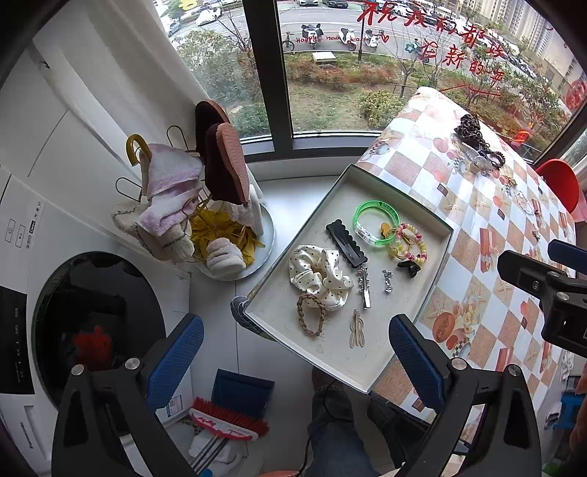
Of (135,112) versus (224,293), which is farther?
(224,293)

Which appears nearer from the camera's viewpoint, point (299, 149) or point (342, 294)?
point (342, 294)

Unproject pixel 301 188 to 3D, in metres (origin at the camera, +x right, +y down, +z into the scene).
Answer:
(0.025, -0.291, 1.038)

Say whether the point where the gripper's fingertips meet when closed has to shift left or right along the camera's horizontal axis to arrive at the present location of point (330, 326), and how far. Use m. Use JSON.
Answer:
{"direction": "right", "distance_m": 0.050}

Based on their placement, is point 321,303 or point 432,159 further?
point 432,159

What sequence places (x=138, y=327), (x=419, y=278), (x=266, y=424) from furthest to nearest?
(x=266, y=424) → (x=138, y=327) → (x=419, y=278)

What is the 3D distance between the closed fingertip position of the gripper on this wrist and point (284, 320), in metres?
0.204

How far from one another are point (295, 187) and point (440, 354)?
3.390 ft

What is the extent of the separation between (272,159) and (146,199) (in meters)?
0.558

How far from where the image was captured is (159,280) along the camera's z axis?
2.156ft

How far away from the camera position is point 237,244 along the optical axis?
82.1 centimetres

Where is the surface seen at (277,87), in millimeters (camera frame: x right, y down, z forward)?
(-58, -514, 576)

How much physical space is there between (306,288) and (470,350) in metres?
0.317

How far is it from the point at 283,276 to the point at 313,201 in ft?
2.401

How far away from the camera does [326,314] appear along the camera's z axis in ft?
1.044

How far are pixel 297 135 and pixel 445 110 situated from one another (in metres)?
0.631

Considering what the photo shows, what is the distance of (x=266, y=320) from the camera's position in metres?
0.325

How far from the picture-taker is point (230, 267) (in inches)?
28.11

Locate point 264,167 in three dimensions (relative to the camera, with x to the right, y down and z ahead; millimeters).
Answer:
(-141, -374, 969)

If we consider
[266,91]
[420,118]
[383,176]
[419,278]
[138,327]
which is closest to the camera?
[419,278]

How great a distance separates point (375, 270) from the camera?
330 mm

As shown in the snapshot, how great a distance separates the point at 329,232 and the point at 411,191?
182mm

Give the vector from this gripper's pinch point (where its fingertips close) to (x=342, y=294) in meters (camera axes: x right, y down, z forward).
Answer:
(0.066, 0.028, 0.183)

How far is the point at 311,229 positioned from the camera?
35.9cm

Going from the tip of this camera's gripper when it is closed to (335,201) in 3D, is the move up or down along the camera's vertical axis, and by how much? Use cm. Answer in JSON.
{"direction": "up", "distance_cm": 11.6}

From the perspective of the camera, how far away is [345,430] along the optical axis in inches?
14.47

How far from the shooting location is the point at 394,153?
1.303ft
